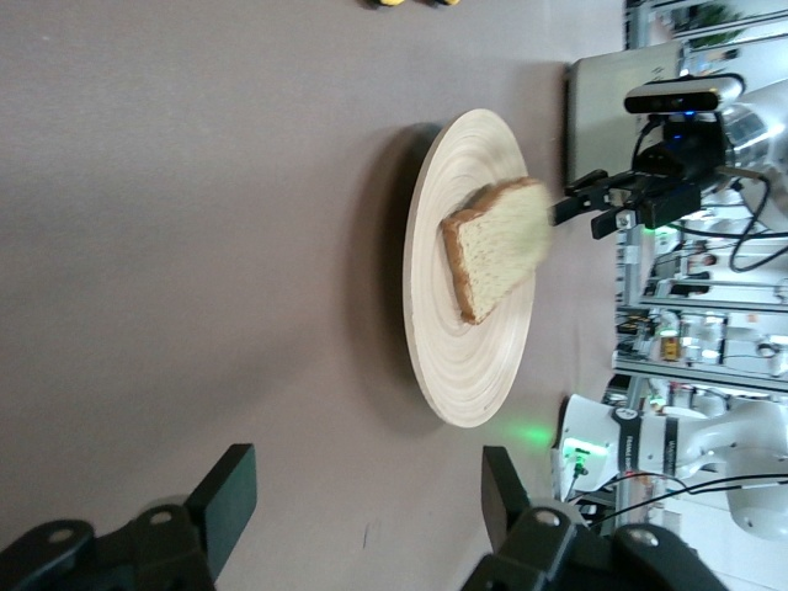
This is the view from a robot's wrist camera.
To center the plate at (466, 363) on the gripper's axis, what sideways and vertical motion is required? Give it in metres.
0.079 metres to the right, then 0.031 metres down.
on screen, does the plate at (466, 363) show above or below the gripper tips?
Above.
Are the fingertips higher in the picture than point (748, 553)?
Yes.
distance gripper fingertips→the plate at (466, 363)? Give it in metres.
0.335 metres.
